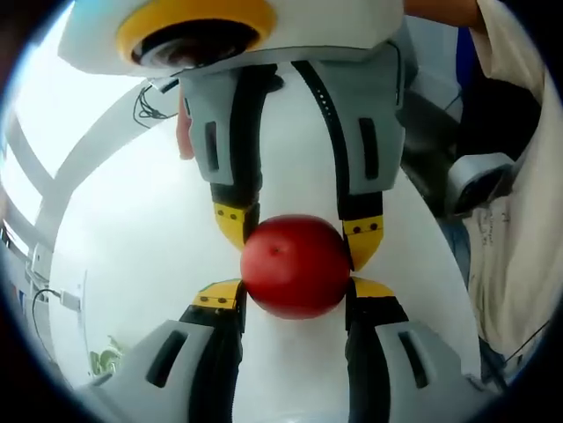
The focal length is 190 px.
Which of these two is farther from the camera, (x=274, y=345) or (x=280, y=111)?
(x=280, y=111)

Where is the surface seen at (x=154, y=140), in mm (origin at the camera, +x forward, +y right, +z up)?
(362, -339, 155)

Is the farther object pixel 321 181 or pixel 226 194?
pixel 321 181

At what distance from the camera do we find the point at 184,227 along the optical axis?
190mm

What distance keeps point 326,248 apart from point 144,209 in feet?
0.892

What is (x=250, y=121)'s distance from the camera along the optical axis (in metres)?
0.091

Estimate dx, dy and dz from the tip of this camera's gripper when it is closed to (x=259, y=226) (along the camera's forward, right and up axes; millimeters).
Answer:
(-4, -17, 35)

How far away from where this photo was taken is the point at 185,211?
0.203m

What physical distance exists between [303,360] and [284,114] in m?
0.325

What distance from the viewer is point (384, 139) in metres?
0.067

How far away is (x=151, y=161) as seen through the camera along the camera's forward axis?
0.984 feet

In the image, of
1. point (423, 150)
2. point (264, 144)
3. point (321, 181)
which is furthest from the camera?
point (423, 150)

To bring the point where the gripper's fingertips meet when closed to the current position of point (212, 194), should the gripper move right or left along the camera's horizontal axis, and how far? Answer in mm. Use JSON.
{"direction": "left", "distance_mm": 45}

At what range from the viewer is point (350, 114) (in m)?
0.064

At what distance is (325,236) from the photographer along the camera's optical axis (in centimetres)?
10.9

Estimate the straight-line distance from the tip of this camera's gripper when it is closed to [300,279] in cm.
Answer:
3.3

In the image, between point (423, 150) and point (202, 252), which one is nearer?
point (202, 252)

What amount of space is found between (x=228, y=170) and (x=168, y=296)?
154mm

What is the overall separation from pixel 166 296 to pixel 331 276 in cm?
16.8

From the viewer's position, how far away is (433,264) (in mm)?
120

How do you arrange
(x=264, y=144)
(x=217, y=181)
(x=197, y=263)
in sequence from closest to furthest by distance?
(x=217, y=181), (x=197, y=263), (x=264, y=144)

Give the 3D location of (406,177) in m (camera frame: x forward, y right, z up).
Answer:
(0.175, 0.132, 0.027)

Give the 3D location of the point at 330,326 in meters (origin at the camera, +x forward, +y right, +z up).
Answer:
(0.115, 0.032, -0.093)

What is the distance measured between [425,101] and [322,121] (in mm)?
861

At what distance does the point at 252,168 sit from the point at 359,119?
0.067 meters

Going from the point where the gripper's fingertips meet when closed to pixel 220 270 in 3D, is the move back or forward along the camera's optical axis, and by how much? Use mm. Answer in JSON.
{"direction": "forward", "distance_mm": 30}

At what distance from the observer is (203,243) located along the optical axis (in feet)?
0.572
